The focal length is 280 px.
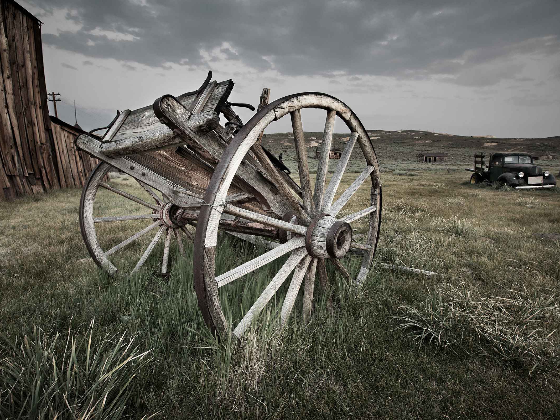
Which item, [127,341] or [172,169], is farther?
[172,169]

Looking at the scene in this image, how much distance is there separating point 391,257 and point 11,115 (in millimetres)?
9791

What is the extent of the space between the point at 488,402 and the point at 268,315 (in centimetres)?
125

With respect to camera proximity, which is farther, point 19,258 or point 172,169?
point 19,258

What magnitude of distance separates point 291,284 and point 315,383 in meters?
0.64

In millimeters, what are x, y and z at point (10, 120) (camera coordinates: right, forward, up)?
(-6967, 7466, 2311)

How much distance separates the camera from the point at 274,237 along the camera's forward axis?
7.23 feet

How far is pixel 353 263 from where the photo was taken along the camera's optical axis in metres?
2.88

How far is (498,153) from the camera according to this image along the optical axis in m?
11.7

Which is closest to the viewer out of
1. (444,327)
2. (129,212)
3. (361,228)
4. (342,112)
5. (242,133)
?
(242,133)

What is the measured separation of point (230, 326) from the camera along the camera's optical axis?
1.55 m

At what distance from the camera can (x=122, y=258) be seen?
3337mm

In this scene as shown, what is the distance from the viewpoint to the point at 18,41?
770 centimetres

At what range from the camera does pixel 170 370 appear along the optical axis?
155 cm

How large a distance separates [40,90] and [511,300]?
38.5 feet

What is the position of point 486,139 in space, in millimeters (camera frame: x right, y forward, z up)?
(50987, 67475, 17391)

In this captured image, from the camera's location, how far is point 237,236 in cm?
386

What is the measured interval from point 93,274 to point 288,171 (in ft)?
7.06

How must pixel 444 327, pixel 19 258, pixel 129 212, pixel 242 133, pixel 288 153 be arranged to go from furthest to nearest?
pixel 288 153 > pixel 129 212 > pixel 19 258 > pixel 444 327 > pixel 242 133

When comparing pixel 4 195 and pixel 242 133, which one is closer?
pixel 242 133

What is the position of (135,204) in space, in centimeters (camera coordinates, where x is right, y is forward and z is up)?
(-407, 802, 15)

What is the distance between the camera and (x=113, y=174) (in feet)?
64.9

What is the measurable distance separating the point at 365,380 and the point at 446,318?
2.70 feet
